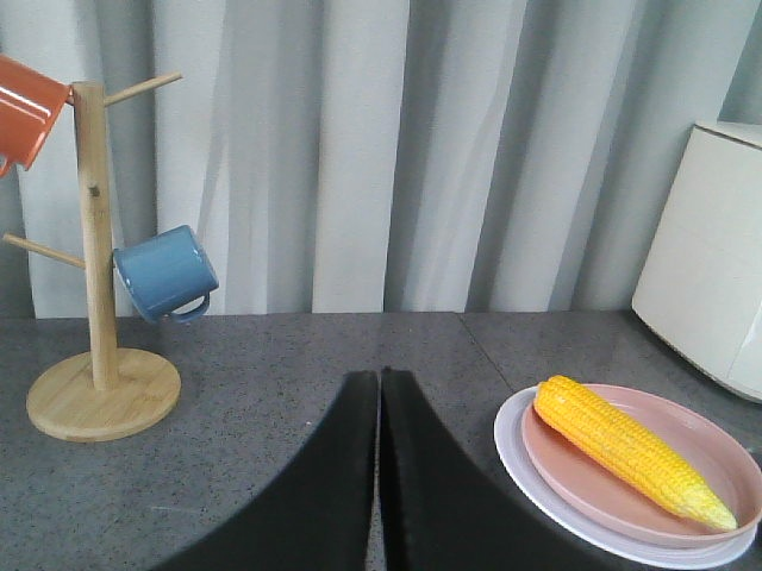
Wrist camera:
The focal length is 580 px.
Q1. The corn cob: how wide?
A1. 4.9 cm

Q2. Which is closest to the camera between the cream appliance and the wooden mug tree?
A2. the wooden mug tree

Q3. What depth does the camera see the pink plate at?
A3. 51.2 cm

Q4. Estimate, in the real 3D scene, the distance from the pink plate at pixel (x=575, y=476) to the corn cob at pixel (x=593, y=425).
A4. 4.7 cm

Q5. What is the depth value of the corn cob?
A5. 51.9 cm

